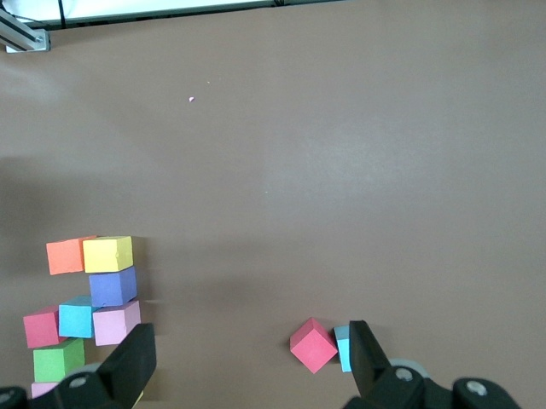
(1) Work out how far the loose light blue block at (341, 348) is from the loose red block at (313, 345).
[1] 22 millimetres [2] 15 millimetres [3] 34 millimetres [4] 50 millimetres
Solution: [4]
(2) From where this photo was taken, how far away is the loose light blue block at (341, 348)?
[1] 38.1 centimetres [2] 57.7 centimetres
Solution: [2]
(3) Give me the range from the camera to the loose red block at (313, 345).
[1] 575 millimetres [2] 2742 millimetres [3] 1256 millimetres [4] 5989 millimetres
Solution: [1]
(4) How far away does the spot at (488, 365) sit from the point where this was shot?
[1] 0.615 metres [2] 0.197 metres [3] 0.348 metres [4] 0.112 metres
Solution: [1]
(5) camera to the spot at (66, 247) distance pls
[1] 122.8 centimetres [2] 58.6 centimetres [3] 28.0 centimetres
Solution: [2]
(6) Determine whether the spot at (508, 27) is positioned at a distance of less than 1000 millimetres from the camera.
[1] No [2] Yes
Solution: [2]
